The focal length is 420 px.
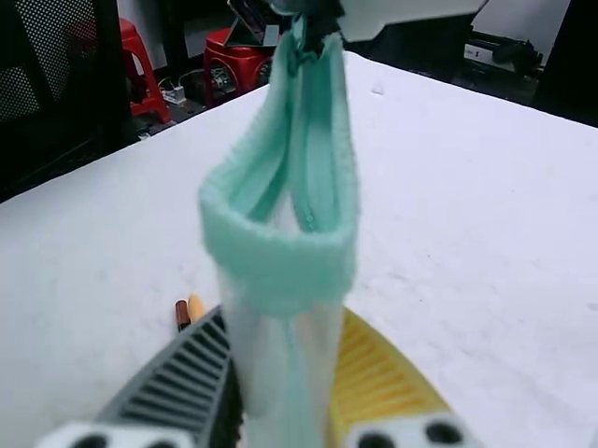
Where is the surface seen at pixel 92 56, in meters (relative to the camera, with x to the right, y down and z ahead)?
(-0.258, -0.210, 0.527)

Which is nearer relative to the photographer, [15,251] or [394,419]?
[394,419]

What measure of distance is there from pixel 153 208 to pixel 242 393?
36.8 cm

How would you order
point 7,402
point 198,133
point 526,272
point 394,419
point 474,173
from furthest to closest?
point 198,133 → point 474,173 → point 526,272 → point 7,402 → point 394,419

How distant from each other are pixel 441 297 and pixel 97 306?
0.902ft

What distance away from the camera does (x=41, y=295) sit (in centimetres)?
35.0

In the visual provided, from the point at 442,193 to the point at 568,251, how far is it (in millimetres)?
125

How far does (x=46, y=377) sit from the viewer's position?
11.53 inches

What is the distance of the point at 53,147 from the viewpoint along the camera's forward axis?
57.5cm

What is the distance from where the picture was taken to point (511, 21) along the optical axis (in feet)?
6.318

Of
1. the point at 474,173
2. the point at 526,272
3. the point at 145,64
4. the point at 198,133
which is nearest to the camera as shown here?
the point at 526,272

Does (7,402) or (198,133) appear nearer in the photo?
(7,402)

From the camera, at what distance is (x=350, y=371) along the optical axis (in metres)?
0.097

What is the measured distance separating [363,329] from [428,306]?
0.789ft

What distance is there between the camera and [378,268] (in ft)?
1.193

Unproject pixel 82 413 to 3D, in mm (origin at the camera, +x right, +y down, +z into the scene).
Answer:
(-140, 122, 273)

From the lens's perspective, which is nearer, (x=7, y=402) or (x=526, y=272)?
(x=7, y=402)

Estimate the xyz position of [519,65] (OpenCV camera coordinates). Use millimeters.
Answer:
(971, -709, 1879)

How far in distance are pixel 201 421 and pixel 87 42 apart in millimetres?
548

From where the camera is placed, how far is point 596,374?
281mm

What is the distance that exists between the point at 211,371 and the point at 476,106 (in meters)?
0.600

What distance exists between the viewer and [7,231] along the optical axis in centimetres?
41.3

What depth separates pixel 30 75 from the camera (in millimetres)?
481
